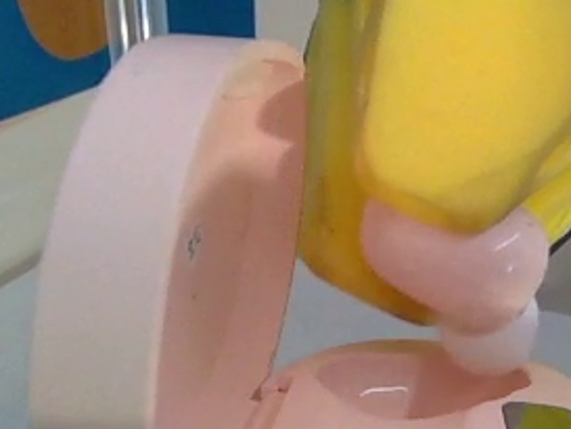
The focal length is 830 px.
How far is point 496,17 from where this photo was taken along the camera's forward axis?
0.080m

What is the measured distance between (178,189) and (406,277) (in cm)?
3.4

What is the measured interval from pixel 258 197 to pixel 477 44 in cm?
3.0

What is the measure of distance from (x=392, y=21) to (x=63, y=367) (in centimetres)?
4.6

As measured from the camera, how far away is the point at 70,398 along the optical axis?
0.184 feet

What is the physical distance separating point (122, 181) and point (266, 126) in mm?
36

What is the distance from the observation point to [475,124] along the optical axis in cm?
8.0

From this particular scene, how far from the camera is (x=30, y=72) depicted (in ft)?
2.465

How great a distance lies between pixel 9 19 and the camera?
721mm

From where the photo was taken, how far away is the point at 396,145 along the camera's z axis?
81mm

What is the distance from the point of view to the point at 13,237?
0.768m

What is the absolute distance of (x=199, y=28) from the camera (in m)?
0.820

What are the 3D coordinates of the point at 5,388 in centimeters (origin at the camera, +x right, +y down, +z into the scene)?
(-18.8, 11.8, 60.2)

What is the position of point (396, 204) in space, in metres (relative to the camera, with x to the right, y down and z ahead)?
(0.011, -0.001, 0.082)

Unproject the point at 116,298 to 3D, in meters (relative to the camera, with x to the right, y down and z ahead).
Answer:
(-0.011, 0.005, 0.055)

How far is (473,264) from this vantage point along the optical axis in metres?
0.079

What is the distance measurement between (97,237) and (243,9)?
0.758 m
